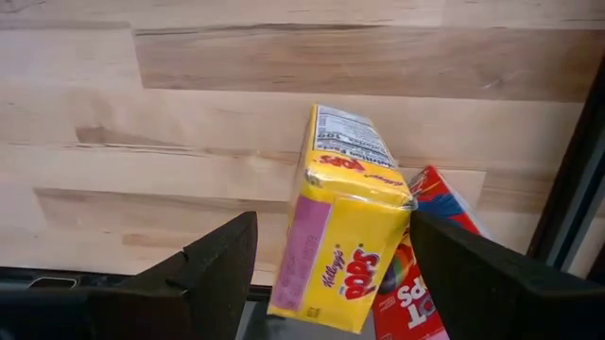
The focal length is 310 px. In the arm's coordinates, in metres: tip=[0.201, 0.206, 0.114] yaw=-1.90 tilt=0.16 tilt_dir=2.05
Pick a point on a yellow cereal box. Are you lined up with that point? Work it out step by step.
Yellow cereal box: pixel (350, 213)
Spot straight below the gripper: (338, 223)
Gap right in the image ≈ 0.003 m
Gap up in the image ≈ 0.006 m
Image right, in the arm's axes = (cos(yaw), sin(yaw)) = (cos(-1.90), sin(-1.90)) = (-0.323, -0.946)
Image up, in the arm's axes = (-sin(yaw), cos(yaw)) = (0.946, -0.323)
Move = gap right × image right + gap up × image up = 0.003 × (-0.323, -0.946) + 0.006 × (0.946, -0.323) = (0.005, -0.005) m
New position = tip + move = (0.201, 0.206) + (0.005, -0.005) = (0.206, 0.201) m
Distance to move = √(0.005² + (-0.005)²) = 0.007 m
Lined up (within 0.02 m)? 0.007 < 0.02, so yes
